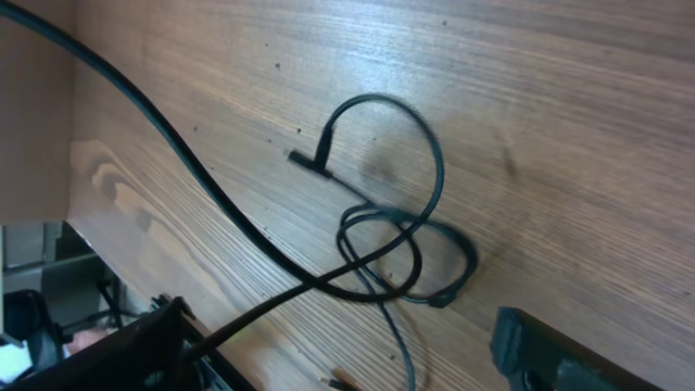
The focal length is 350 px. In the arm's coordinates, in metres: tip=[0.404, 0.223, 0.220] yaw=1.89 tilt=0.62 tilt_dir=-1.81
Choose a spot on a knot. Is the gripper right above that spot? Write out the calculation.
Knot: pixel (392, 244)
Where the gripper would land: (491, 210)
Error right in the image ≈ -0.089 m
Error up in the image ≈ -0.042 m
Image right, in the arm's axes = (cos(yaw), sin(yaw)) = (cos(1.89), sin(1.89)) = (-0.314, 0.949)
Image up, in the arm's axes = (-sin(yaw), cos(yaw)) = (-0.949, -0.314)
Move = error right × image right + error up × image up = -0.089 × (-0.314, 0.949) + (-0.042) × (-0.949, -0.314) = (0.068, -0.071) m
Target = tip + move = (0.404, 0.223) + (0.068, -0.071) = (0.472, 0.152) m
Distance to move = √(0.068² + (-0.071)²) = 0.098 m
Lined up (within 0.02 m)? 0.098 ≥ 0.02, so no
